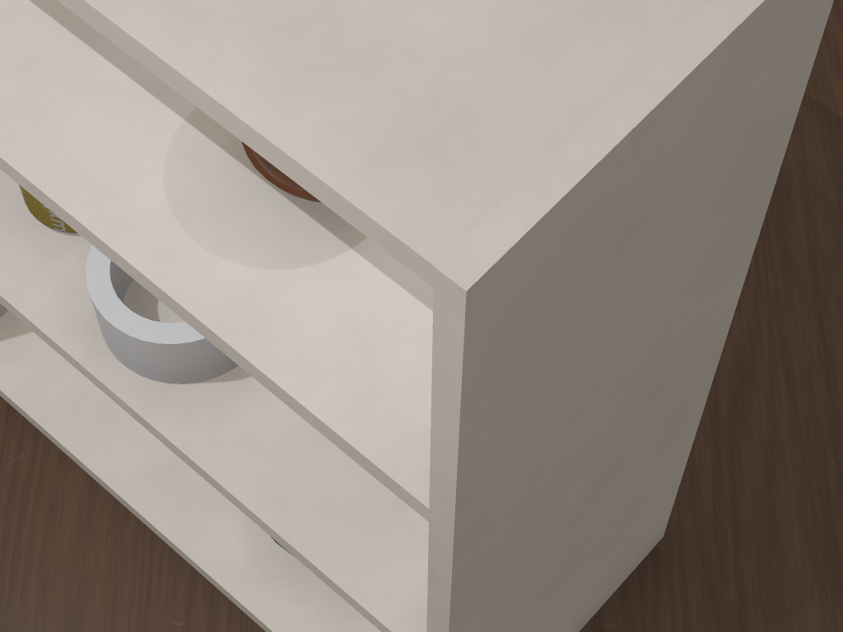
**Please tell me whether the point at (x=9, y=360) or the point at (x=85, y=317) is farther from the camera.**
The point at (x=9, y=360) is farther.

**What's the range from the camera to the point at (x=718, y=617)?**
Roughly 46.2 inches from the viewpoint.

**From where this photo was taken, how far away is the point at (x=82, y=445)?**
Close to 48.0 inches.

